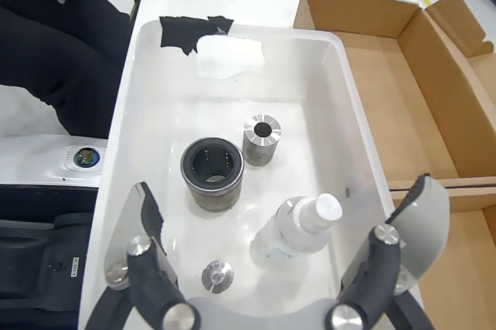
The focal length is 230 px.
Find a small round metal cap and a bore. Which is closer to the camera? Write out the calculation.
Small round metal cap: at (217, 275), depth ~ 17.3 cm
Bore: at (262, 138), depth ~ 22.3 cm
Compare the depths: 17.3 < 22.3
Answer: small round metal cap
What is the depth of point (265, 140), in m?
0.223
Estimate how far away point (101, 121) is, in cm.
48.4
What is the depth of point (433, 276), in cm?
24.2
